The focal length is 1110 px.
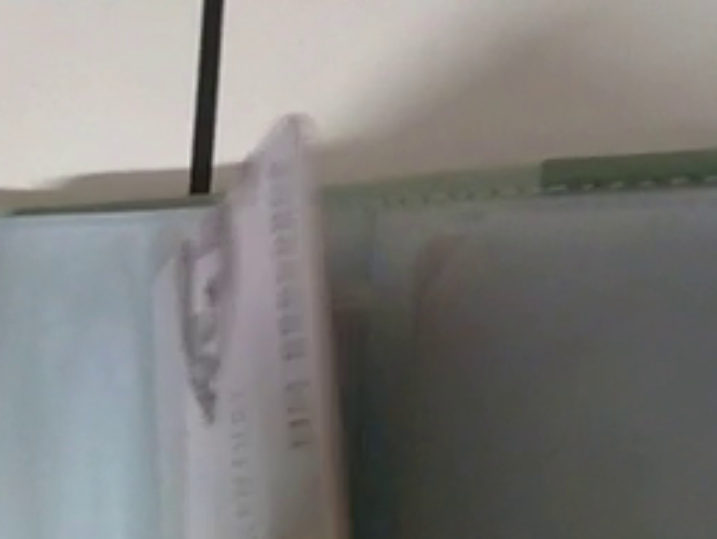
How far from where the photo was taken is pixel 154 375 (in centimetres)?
13.8

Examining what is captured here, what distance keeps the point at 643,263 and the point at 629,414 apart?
0.052ft

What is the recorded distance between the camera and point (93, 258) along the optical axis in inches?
5.83

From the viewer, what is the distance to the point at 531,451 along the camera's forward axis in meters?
0.123

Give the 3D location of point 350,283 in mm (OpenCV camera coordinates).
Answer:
(-1, 2, 136)

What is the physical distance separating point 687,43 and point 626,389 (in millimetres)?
37

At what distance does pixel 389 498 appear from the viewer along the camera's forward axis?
13.0cm

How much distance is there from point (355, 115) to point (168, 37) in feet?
0.118

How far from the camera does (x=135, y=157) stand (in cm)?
16.0

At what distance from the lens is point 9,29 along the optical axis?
0.179 m

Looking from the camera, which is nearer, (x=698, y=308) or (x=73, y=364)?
(x=698, y=308)

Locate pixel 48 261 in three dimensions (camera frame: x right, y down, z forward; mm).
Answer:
(-44, -1, 153)

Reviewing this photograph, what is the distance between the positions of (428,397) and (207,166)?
0.047 m

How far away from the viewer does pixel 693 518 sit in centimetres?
11.4

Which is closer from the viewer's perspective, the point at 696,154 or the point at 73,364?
the point at 696,154

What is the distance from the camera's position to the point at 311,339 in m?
0.090

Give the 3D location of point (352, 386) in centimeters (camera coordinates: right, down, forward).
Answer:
(-0.1, 1.4, 13.4)

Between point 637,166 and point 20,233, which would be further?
point 20,233

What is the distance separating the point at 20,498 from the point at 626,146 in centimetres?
9.5

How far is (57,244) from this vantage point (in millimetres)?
153
